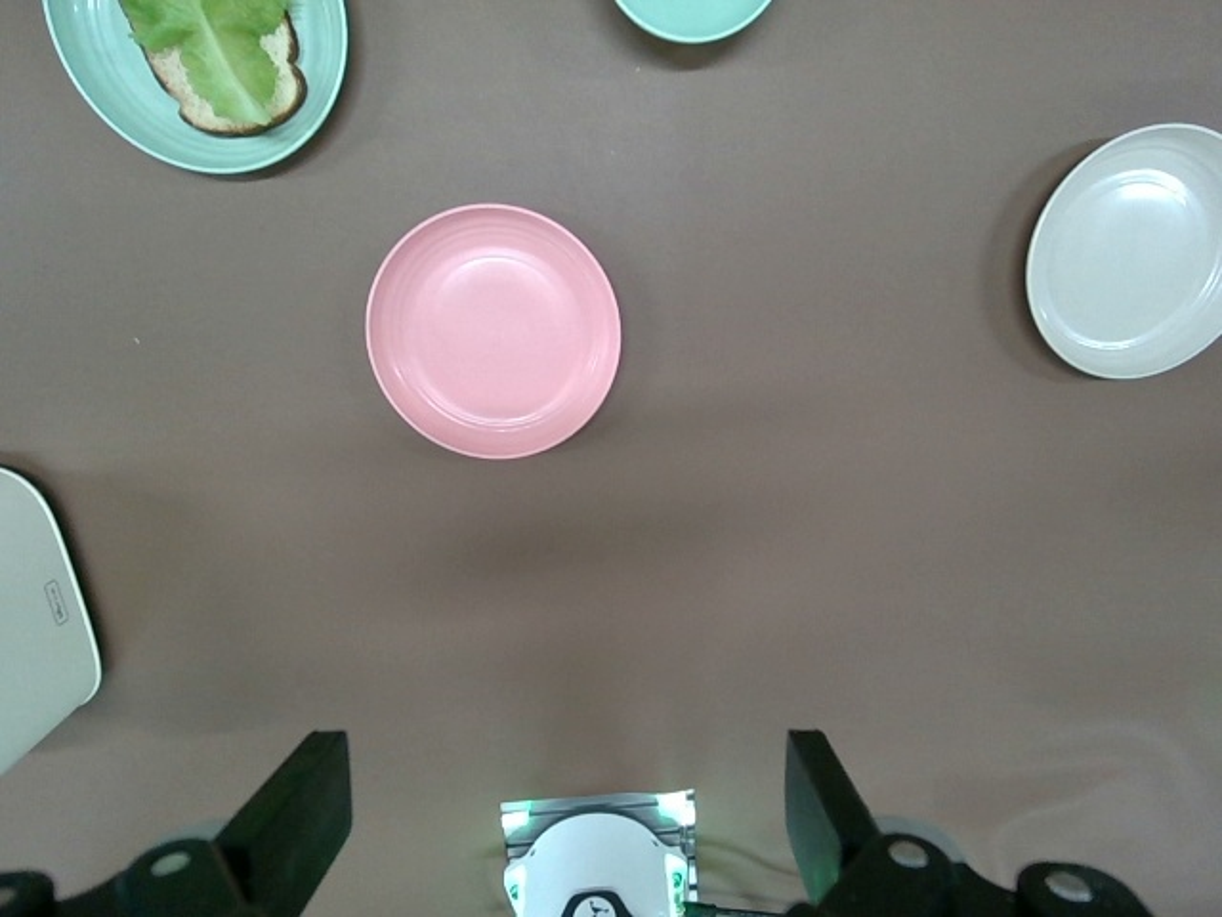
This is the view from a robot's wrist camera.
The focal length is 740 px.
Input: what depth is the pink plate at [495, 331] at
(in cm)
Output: Around 60.0 cm.
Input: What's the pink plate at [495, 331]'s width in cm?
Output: Around 19.9 cm.
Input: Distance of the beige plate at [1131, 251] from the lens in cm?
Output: Around 59.9 cm.
